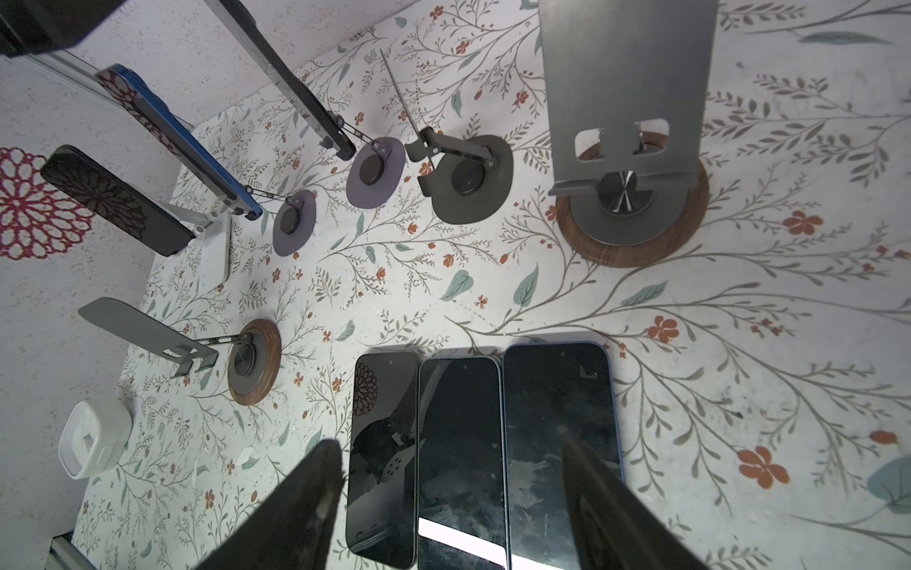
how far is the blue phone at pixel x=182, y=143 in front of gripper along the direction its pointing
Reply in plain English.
In the gripper's forward direction, the gap from the tips to the blue phone at pixel x=182, y=143 measures 24.7 cm.
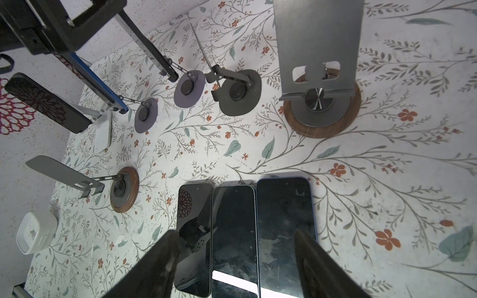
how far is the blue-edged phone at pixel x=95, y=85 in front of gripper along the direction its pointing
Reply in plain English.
In the gripper's forward direction, the gap from the tips to the blue-edged phone at pixel x=95, y=85 measures 25.1 cm.
